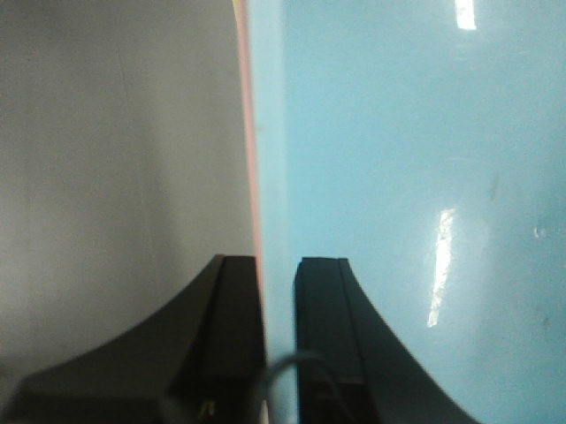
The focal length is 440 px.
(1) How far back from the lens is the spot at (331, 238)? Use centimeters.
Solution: Around 20.2 cm.
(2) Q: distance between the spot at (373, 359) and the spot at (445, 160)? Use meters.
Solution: Close to 0.136 m.
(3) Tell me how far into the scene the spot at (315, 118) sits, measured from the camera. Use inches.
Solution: 7.4 in.
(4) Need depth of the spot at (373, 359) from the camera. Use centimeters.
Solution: 7.7 cm, roughly.
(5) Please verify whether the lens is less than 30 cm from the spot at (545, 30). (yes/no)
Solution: yes
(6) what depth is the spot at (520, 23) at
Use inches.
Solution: Roughly 7.3 in.
